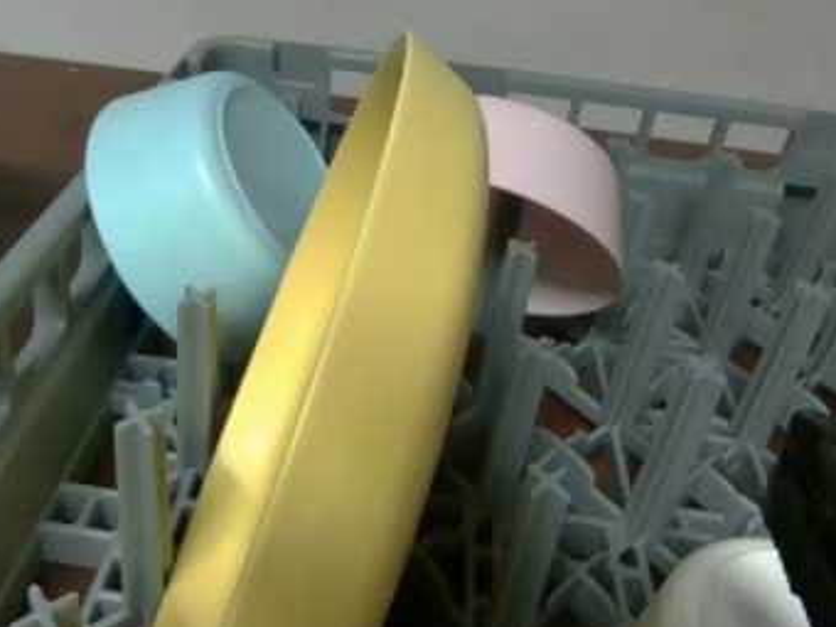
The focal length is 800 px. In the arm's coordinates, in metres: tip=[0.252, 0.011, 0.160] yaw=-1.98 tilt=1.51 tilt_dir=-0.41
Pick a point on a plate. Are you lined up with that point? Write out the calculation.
Plate: at (352, 370)
Going straight down, the gripper lands at: (354, 595)
Error right in the picture ≈ -0.002 m
Error up in the picture ≈ 0.021 m
Picture right, in the arm's axes = (cos(yaw), sin(yaw)) = (cos(-1.98), sin(-1.98)) = (-0.398, -0.917)
Picture up, in the arm's axes = (-sin(yaw), cos(yaw)) = (0.917, -0.398)
Move = error right × picture right + error up × picture up = -0.002 × (-0.398, -0.917) + 0.021 × (0.917, -0.398) = (0.020, -0.007) m
New position = tip + move = (0.252, 0.011) + (0.020, -0.007) = (0.272, 0.004) m
Length of the move = √(0.020² + (-0.007)²) = 0.021 m
Lined up (within 0.02 m)? 0.021 ≥ 0.02, so no
